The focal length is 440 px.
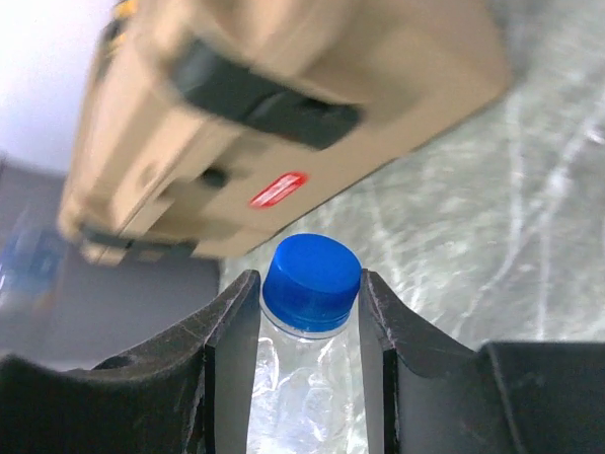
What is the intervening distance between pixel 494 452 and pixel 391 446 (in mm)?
38

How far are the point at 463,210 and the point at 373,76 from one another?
11.8 cm

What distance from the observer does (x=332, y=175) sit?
1.272ft

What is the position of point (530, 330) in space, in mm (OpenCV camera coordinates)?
(135, 61, 251)

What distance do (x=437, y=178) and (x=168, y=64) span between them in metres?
0.206

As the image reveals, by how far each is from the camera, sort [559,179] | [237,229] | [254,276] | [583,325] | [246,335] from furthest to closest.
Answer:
1. [237,229]
2. [559,179]
3. [583,325]
4. [254,276]
5. [246,335]

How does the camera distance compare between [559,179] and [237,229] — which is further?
[237,229]

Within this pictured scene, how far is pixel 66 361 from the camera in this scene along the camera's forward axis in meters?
0.601

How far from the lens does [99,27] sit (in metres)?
0.504

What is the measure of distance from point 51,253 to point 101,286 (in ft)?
0.219

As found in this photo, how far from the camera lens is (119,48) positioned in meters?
0.351

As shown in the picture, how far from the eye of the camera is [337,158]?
357mm

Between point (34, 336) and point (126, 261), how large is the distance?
0.133 metres

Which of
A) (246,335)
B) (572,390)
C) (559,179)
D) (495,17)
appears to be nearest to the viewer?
(572,390)

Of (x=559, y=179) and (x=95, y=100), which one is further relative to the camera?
(x=95, y=100)

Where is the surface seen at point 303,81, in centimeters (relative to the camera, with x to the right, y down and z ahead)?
(0.1, -7.7, 23.2)

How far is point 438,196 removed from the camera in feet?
1.084

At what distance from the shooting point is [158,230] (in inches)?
16.86

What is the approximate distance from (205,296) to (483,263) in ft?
1.416

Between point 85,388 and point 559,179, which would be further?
point 559,179

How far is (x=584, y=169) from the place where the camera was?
0.795ft

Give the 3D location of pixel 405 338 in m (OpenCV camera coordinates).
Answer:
(0.020, 0.022, 0.085)

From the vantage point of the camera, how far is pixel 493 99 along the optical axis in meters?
0.290
